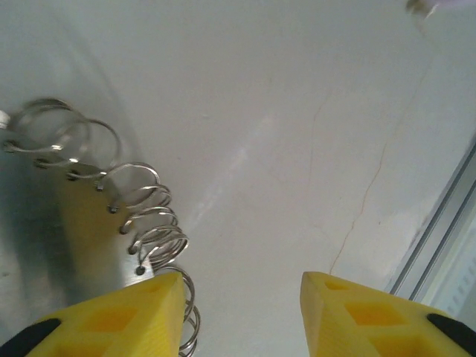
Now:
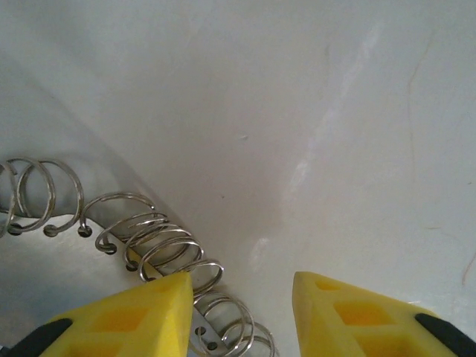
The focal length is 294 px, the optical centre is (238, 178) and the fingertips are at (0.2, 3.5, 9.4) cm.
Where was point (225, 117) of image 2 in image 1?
[197, 97]
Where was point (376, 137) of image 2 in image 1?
[291, 146]
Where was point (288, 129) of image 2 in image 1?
[238, 121]
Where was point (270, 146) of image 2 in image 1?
[223, 129]
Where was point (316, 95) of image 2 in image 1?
[259, 104]
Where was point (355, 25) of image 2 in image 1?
[290, 69]
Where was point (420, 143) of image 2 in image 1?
[316, 159]
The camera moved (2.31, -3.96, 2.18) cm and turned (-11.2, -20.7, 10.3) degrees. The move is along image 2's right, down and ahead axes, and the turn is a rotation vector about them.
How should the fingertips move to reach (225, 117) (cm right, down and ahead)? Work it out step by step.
Match in image 1: (197, 97)
Lens distortion: small
Corrected for the turn = (197, 97) rotated by (11.2, 20.7, -10.3) degrees = (284, 29)
Disparity in y = 29 - 117 = -88 px
Pixels from centre = 29 - 178 = -149 px
Depth = (focal length * move down - pixels from centre * move ahead) / disparity = (294 * (-3.96) - (-149) * 2.18) / (-88) = (-1164.24 - (-324.82)) / (-88) = -839.42 / (-88) = 9.5 cm
Right of the camera = (x - centre x) * depth / focal length = (225 - 238) * 9.5 / 294 = -0.4 cm
Down from the camera = (y - centre y) * depth / focal length = (117 - 178) * 9.5 / 294 = -2.0 cm
Offset = (right, down, depth) - fingertips = (-0.4, -2.0, 9.5) - (0.2, 3.5, 9.4) = (-0.6, -5.5, 0.1) cm
Between the fingers? no
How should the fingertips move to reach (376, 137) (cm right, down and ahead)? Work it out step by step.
Match in image 1: (291, 146)
Lens distortion: small
Corrected for the turn = (291, 146) rotated by (11.2, 20.7, -10.3) degrees = (406, 54)
Disparity in y = 54 - 137 = -83 px
Pixels from centre = 54 - 178 = -124 px
Depth = (focal length * move down - pixels from centre * move ahead) / disparity = (294 * (-3.96) - (-124) * 2.18) / (-83) = (-1164.24 - (-270.32)) / (-83) = -893.92 / (-83) = 10.8 cm
Right of the camera = (x - centre x) * depth / focal length = (376 - 238) * 10.8 / 294 = 5.1 cm
Down from the camera = (y - centre y) * depth / focal length = (137 - 178) * 10.8 / 294 = -1.5 cm
Offset = (right, down, depth) - fingertips = (5.1, -1.5, 10.8) - (0.2, 3.5, 9.4) = (4.9, -5.0, 1.4) cm
Between the fingers? no
